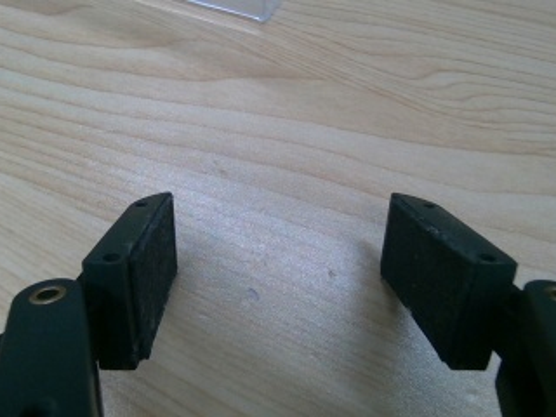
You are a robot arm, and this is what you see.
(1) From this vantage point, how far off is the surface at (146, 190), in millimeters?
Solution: 118
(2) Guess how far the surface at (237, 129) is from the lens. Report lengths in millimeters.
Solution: 132
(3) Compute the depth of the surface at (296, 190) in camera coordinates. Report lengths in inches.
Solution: 5
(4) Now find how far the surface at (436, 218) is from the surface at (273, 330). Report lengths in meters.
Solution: 0.05
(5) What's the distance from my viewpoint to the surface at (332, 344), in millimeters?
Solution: 99
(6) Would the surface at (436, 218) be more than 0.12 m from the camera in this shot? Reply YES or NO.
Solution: NO
